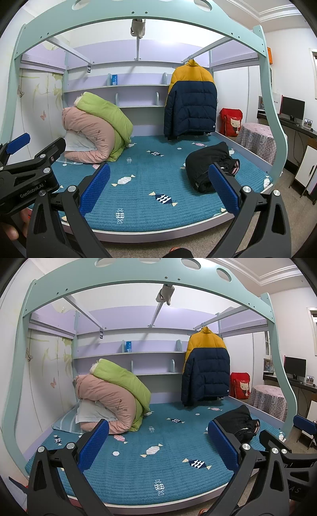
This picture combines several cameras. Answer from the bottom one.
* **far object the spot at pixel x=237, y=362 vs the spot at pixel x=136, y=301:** The spot at pixel x=237, y=362.
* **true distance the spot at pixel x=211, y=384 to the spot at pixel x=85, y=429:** 2.1 m.
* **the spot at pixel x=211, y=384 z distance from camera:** 2.1 m.
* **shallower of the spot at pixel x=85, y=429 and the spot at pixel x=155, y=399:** The spot at pixel x=85, y=429.
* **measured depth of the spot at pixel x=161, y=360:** 2.4 m.
